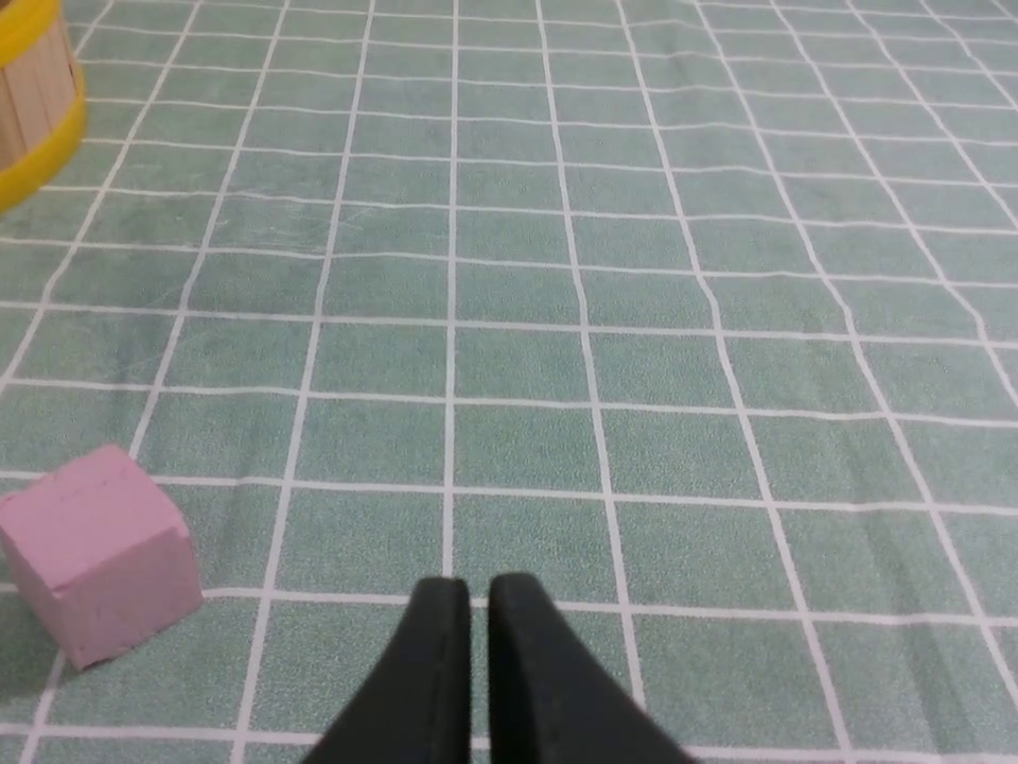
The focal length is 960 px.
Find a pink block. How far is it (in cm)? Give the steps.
Position in the image: (94, 554)
Edges: (57, 468), (145, 640)
Apparent span = √((145 − 57)² + (640 − 468)²) = 193 px
Actual span ≈ 4.8 cm
Distance = focal length × actual span / apparent span = 960 × 4.8 / 193 = 23.9 cm
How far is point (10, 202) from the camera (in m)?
0.390
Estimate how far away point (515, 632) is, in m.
0.098
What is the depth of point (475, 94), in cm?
48.5
